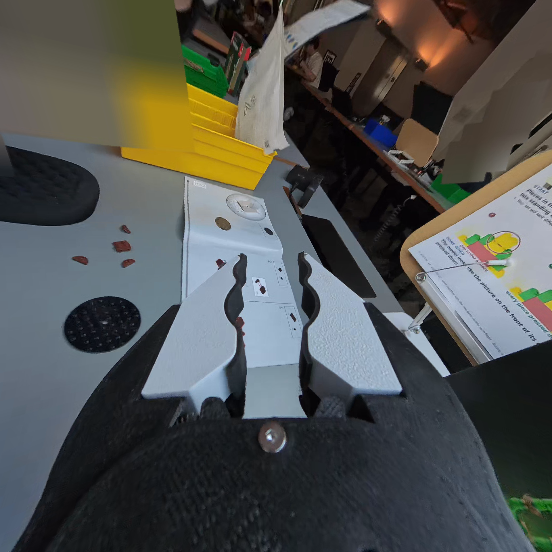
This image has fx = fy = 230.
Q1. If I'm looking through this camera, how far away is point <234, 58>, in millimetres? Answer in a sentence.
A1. From where the picture was taken, point <234, 58> is about 919 mm away.

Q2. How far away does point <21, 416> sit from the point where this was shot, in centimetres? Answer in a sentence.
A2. Point <21, 416> lies at roughly 17.9 cm from the camera.

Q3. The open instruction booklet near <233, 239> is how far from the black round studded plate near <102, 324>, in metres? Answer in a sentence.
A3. Measured point to point, the black round studded plate near <102, 324> and the open instruction booklet near <233, 239> are 0.221 m apart.

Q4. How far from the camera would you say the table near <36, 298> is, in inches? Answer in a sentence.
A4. From the lens, the table near <36, 298> is about 9.0 in away.

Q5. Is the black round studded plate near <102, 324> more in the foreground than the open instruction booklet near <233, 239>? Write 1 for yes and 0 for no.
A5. 1

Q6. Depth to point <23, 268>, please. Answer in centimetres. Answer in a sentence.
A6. Point <23, 268> sits 24.1 cm from the camera.

